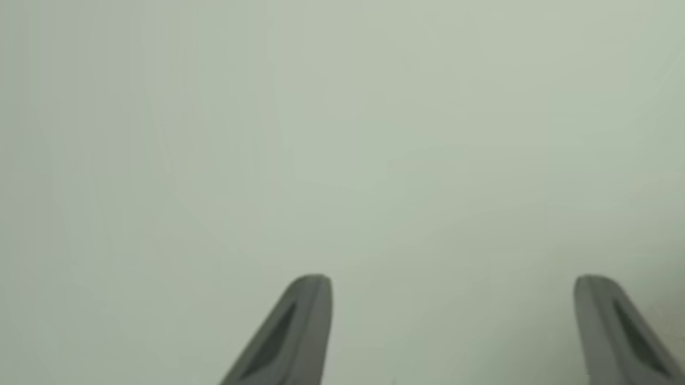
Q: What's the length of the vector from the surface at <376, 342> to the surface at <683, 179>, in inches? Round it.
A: 20 in
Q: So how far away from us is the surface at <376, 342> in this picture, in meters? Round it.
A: 0.74 m
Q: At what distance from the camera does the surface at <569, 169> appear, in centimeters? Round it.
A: 77 cm
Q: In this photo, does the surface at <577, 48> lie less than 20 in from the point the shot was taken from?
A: No
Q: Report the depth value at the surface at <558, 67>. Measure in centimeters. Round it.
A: 73 cm
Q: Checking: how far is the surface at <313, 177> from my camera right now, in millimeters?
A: 674 mm
